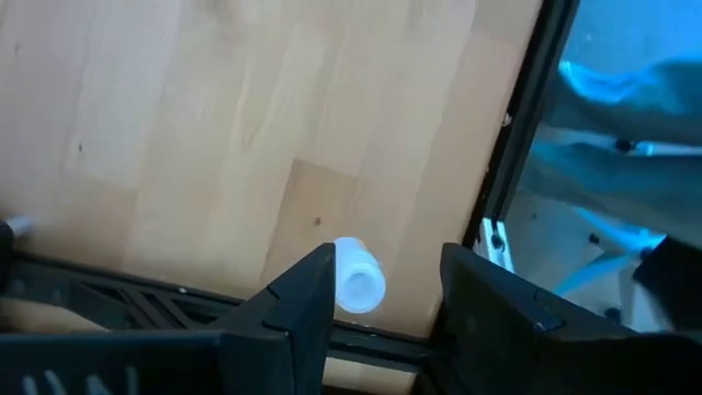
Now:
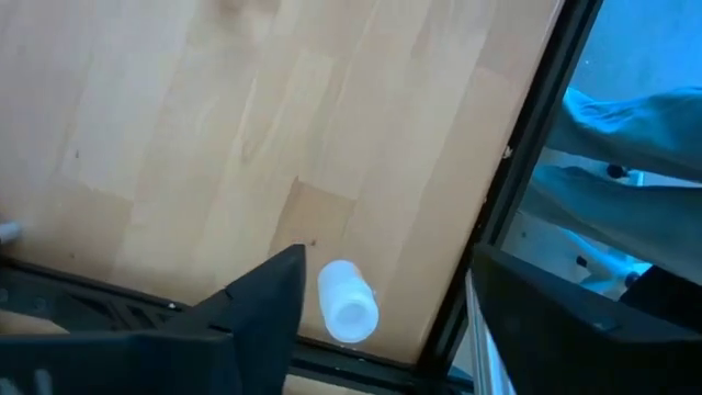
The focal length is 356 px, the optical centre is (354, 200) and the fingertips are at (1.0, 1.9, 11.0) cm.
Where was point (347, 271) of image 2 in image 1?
[353, 247]
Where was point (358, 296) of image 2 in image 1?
[364, 268]
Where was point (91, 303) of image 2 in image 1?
[106, 291]
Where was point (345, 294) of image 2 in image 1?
[351, 266]
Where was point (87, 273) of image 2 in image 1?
[99, 263]
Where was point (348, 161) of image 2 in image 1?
[347, 139]
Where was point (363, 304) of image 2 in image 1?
[370, 274]
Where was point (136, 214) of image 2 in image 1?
[140, 203]
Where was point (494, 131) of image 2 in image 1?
[492, 97]
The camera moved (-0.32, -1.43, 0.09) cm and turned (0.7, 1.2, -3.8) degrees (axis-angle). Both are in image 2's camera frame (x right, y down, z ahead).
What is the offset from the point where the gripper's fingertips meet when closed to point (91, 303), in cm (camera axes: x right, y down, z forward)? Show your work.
In image 1: (106, 291)
Lens distortion: small
With the camera's turn undone = (106, 291) rotated by (-0.7, -1.2, 3.8) degrees = (88, 280)
Disparity in y = 280 - 303 = -23 px
Pixels from centre = 280 - 200 = 80 px
Depth = (focal length * move down - pixels from centre * move ahead) / disparity = (356 * (-1.43) - 80 * 0.09) / (-23) = (-509.08 - 7.2) / (-23) = -516.28 / (-23) = 22.4 cm
Right of the camera ~ -16.7 cm
Down from the camera ~ 6.5 cm
Offset = (right, down, depth) - fingertips = (-16.7, 6.5, 22.4) - (1.0, 1.9, 11.0) = (-17.7, 4.6, 11.4) cm
Between the fingers? no
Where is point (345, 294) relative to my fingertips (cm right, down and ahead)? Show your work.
In image 1: (351, 266)
Lens distortion: small
With the camera's turn undone = (351, 266) rotated by (-0.7, -1.2, 3.8) degrees = (339, 270)
Disparity in y = 270 - 294 = -24 px
Pixels from centre = 270 - 200 = 70 px
Depth = (focal length * move down - pixels from centre * move ahead) / disparity = (356 * (-1.43) - 70 * 0.09) / (-24) = (-509.08 - 6.3) / (-24) = -515.38 / (-24) = 21.5 cm
Right of the camera = (x - centre x) * depth / focal length = (345 - 354) * 21.5 / 356 = -0.5 cm
Down from the camera = (y - centre y) * depth / focal length = (294 - 200) * 21.5 / 356 = 5.7 cm
Offset = (right, down, depth) - fingertips = (-0.5, 5.7, 21.5) - (1.0, 1.9, 11.0) = (-1.5, 3.8, 10.5) cm
Between the fingers? no
